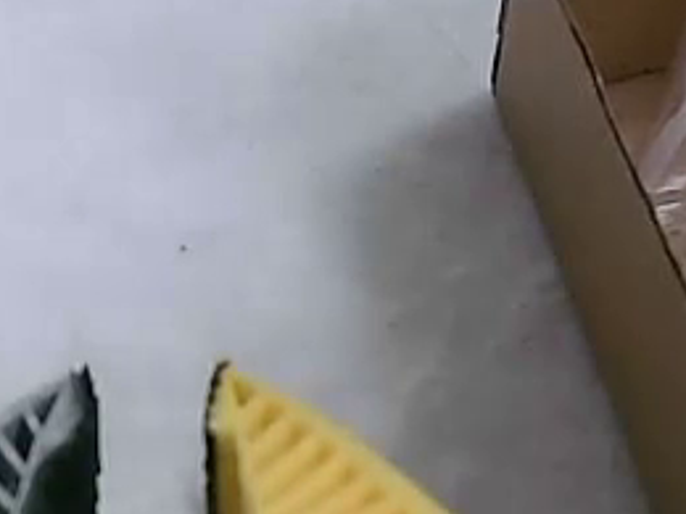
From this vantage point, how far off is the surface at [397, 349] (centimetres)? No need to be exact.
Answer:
About 21 centimetres
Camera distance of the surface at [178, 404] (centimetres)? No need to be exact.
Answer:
About 20 centimetres
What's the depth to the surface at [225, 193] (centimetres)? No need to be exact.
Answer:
About 22 centimetres
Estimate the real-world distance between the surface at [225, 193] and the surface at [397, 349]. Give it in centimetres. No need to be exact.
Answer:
About 4 centimetres
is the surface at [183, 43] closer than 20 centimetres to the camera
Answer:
No
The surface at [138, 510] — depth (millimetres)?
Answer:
About 191 millimetres
